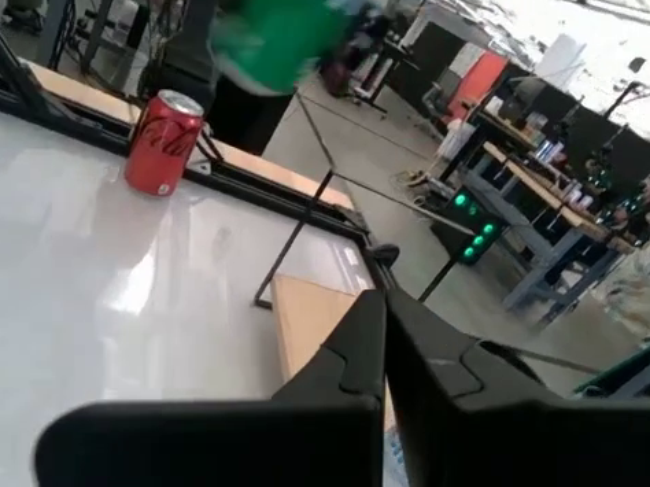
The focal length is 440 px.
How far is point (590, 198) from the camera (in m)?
3.353
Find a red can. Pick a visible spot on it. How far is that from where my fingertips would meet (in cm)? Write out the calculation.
Where the fingertips would meet: at (377, 312), depth ~ 10.9 cm
Red can: at (170, 121), depth ~ 51.8 cm
Forward = object depth - fingertip depth = 51.8 - 10.9 = 40.9 cm
Right of the fingertips ~ -20.3 cm
Down from the fingertips ~ -15.4 cm
Total distance = sqrt(forward**2 + right**2 + down**2) = sqrt(40.9**2 + (-20.3)**2 + (-15.4)**2) = 48.2 cm
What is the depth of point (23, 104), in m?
0.550
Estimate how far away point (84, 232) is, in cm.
45.6
